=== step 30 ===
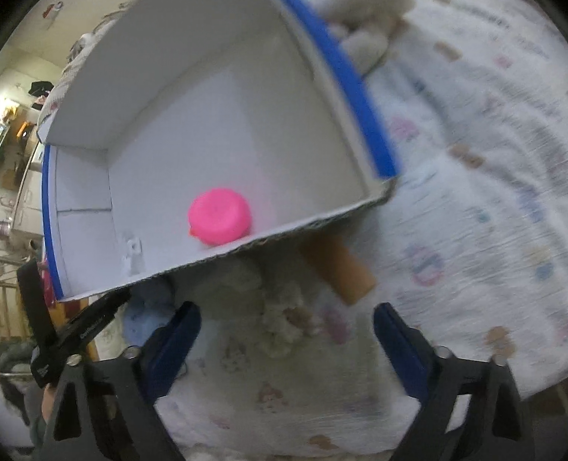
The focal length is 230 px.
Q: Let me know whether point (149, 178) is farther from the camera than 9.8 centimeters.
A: yes
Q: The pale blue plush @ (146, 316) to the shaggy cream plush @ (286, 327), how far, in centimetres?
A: about 14.7 centimeters
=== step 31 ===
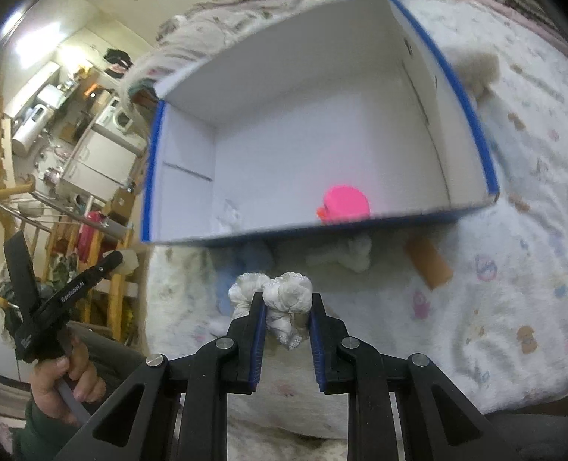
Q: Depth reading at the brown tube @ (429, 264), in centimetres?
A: about 17.6 centimeters
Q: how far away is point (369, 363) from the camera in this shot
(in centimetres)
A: about 6.2 centimeters
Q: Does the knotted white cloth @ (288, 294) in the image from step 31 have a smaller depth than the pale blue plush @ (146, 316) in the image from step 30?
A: yes
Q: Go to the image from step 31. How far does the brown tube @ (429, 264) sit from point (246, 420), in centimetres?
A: about 26.6 centimeters
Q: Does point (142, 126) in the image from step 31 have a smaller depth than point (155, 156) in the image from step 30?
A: no
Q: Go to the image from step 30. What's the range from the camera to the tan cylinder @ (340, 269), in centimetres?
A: about 14.6 centimeters
